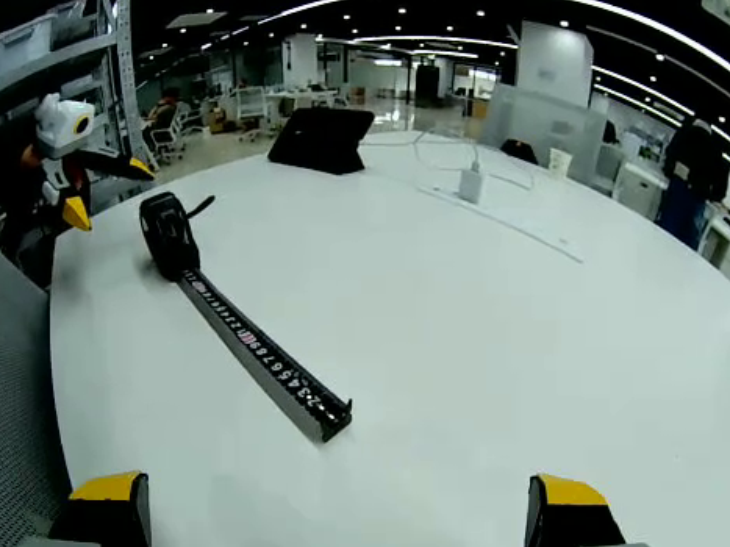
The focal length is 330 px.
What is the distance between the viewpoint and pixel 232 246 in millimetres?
370

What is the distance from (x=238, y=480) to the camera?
15.5cm

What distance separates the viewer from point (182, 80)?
4.404m

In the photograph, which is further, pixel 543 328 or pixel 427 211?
pixel 427 211

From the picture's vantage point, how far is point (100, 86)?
987mm

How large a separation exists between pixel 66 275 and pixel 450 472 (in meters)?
0.512

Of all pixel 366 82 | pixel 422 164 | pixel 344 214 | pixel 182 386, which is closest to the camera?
pixel 182 386

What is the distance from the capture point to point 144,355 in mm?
227

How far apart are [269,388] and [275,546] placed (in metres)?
0.109

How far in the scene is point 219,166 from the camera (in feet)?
2.186

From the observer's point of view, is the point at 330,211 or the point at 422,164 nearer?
the point at 330,211

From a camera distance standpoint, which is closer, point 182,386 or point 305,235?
point 182,386

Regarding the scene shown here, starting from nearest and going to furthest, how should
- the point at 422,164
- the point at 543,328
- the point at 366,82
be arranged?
the point at 543,328
the point at 422,164
the point at 366,82

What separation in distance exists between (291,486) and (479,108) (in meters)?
6.121

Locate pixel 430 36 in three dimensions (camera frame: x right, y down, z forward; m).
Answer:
(1.280, -4.403, 4.887)

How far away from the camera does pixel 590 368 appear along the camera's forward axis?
0.801 ft

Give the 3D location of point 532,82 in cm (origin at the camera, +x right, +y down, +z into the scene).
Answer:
(253.2, -294.6, 392.3)

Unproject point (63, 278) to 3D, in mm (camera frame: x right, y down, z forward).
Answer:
(-415, -9, 318)

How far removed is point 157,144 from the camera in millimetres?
3307

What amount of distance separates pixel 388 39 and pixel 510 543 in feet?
22.835

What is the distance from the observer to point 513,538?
5.18 inches

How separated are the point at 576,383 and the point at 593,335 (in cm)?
8.3

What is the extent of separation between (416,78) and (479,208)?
6.071 metres
